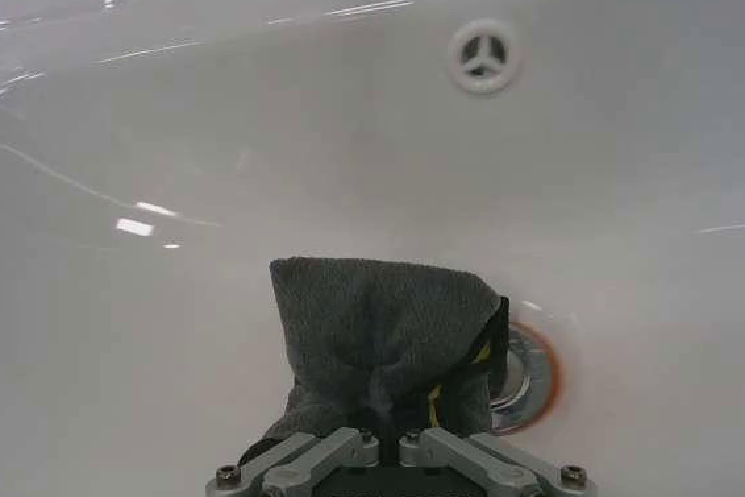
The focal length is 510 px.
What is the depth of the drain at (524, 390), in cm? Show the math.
Real size ~ 4.3 cm
Endpoints: (515, 428), (538, 338)
Size in pixels = sqrt((538 - 515)**2 + (428 - 338)**2) = 93 px
Distance = focal length * real size / size in pixels = 510 * 4.3 / 93 = 23.6 cm
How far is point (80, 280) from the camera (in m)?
0.291
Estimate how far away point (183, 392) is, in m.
0.279
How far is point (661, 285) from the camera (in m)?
0.223
